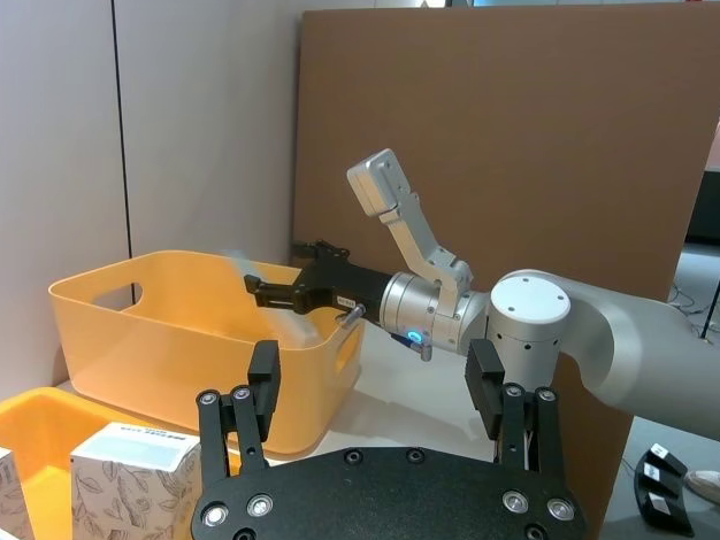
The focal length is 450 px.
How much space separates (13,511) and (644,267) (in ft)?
2.809

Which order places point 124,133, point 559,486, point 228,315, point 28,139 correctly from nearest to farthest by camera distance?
point 559,486 < point 28,139 < point 124,133 < point 228,315

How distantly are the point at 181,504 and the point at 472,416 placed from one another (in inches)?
12.62

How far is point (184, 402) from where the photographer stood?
0.414m

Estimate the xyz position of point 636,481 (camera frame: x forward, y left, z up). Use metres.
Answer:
(1.387, -0.855, -0.656)

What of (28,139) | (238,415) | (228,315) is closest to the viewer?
(238,415)

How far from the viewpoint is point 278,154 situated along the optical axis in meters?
0.892

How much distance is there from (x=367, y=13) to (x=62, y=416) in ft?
2.568

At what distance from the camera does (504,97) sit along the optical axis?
0.771 meters

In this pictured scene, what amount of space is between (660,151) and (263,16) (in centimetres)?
68.6

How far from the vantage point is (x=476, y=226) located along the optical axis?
84.3cm

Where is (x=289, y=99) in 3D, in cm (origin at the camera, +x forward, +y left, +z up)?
(89.6, 14.1, 33.9)

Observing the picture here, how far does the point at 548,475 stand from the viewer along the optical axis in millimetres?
140

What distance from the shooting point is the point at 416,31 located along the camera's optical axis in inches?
31.23

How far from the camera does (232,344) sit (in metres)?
0.374

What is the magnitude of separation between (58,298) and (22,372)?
0.326 ft

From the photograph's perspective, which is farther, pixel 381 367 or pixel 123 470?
pixel 381 367

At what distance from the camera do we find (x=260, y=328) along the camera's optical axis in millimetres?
599

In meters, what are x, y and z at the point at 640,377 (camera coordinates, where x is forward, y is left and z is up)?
(0.322, -0.201, -0.077)

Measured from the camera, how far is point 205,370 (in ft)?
1.290

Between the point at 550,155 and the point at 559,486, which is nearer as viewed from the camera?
the point at 559,486

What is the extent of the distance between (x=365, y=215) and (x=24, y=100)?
0.599 metres

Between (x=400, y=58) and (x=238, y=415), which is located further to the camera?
(x=400, y=58)
